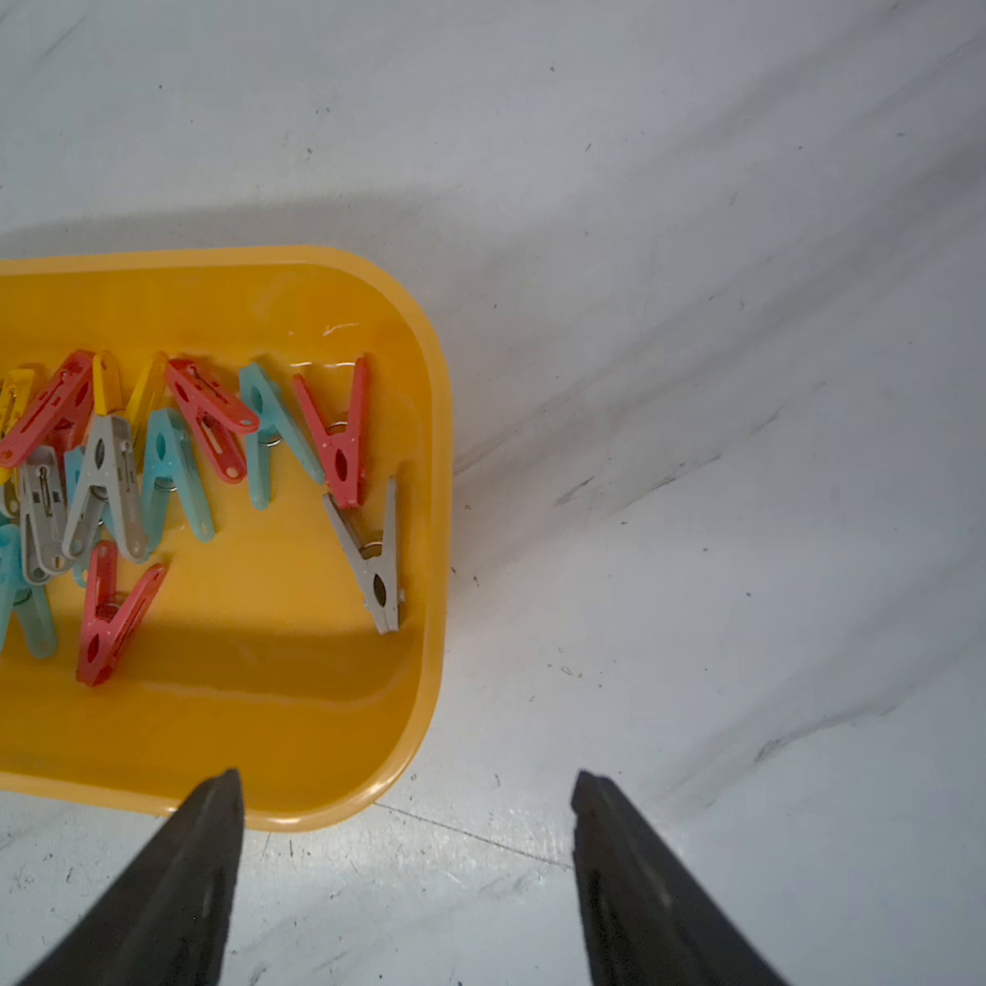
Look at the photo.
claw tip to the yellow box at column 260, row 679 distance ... 6.0 inches
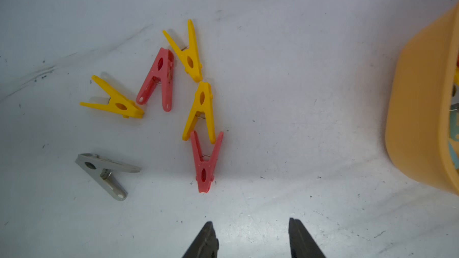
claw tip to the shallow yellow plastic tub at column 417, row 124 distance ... 5.4 inches
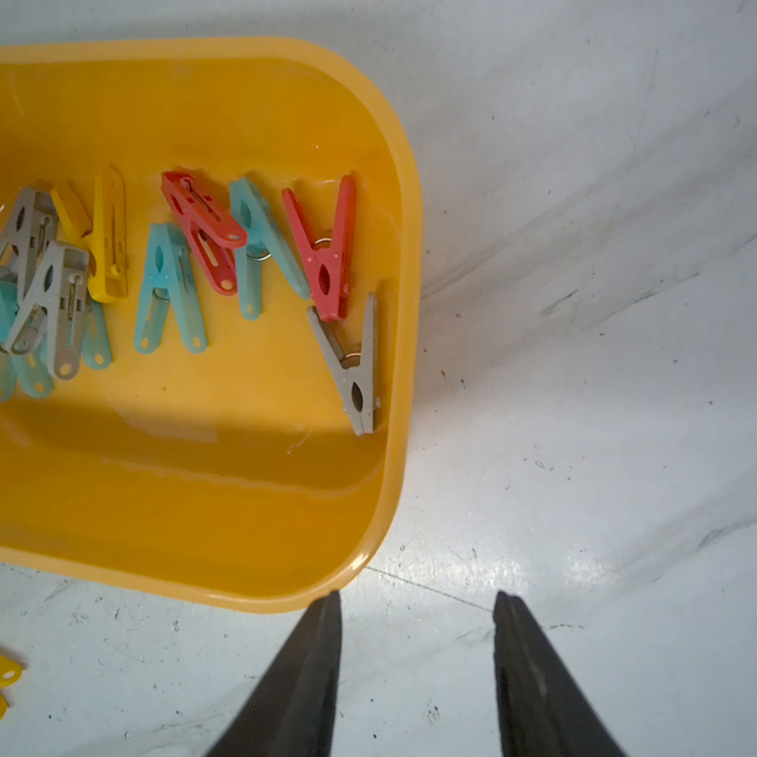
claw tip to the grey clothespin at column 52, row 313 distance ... 8.1 inches
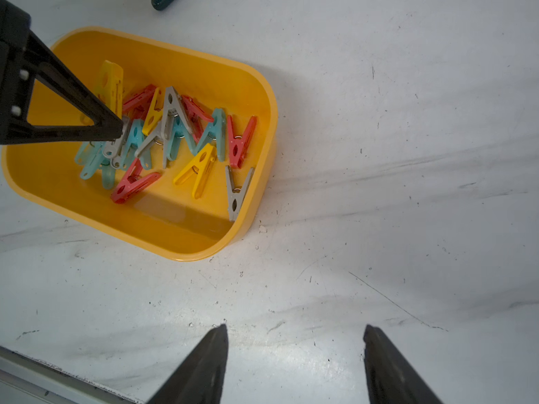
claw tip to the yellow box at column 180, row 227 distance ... 8.0 inches
